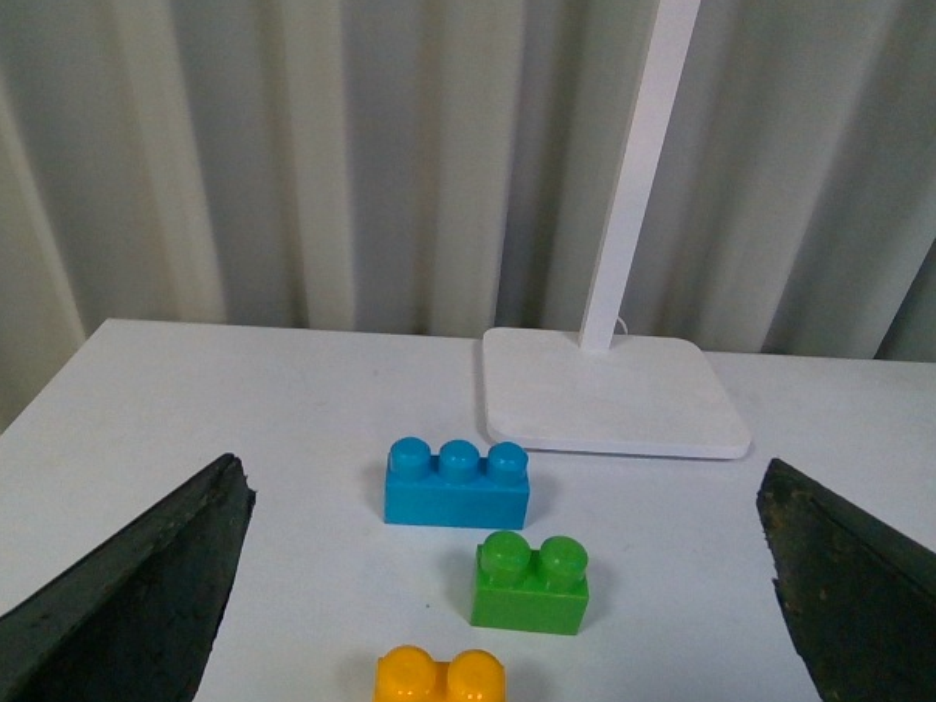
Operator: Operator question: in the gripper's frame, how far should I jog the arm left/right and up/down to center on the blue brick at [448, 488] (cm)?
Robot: Left 0.4 cm; down 20.5 cm.
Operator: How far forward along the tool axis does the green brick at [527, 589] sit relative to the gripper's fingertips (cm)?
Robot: 15.7 cm.
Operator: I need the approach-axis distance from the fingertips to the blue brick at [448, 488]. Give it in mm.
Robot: 229 mm.
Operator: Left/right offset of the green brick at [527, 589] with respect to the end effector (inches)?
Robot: Right 1.6 in.
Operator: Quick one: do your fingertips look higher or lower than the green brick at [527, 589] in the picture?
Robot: Higher.
